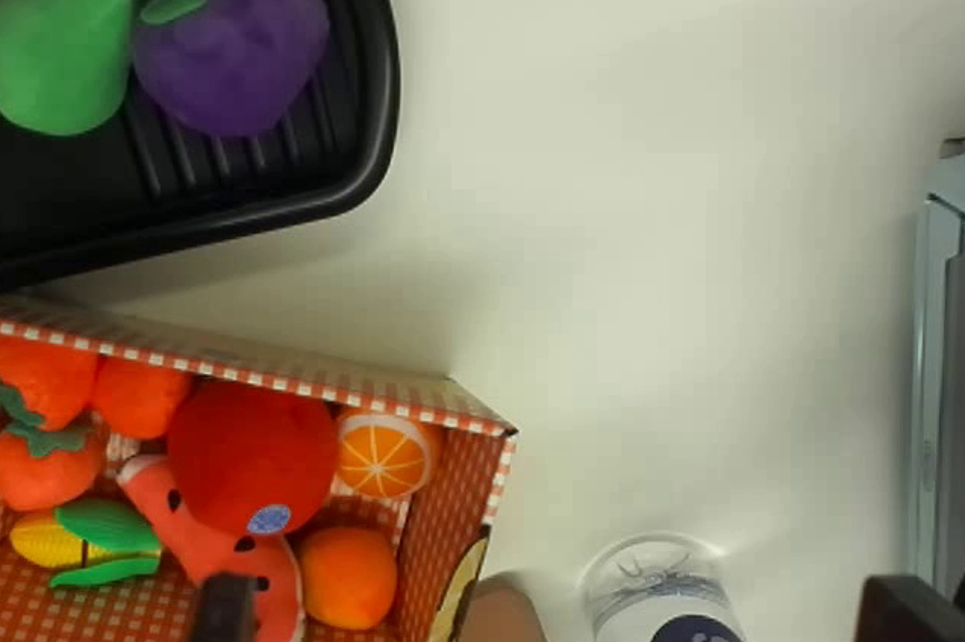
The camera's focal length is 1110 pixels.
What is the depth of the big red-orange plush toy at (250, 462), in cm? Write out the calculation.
Physical span ≈ 7.8 cm
Opposite edges: (167, 445), (330, 480)
Span in the image = sqrt((330 - 167)^2 + (480 - 445)^2) = 167 px
Depth = focal length * physical span / span in the image = 1110 * 7.8 / 167 = 51.8 cm
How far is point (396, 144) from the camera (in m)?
0.52
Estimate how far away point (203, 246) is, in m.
0.52
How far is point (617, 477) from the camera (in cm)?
59.0
